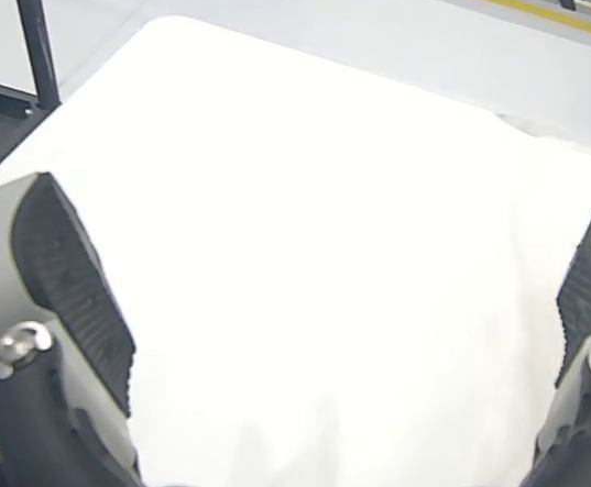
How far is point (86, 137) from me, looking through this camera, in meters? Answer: approx. 0.366 meters
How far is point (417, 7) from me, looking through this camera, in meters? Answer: approx. 1.921 meters
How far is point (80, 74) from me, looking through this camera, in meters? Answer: approx. 1.361 meters
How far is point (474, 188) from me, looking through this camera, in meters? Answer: approx. 0.400 meters
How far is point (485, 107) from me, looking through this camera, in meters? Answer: approx. 1.596 meters
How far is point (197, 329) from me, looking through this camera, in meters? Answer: approx. 0.296 meters
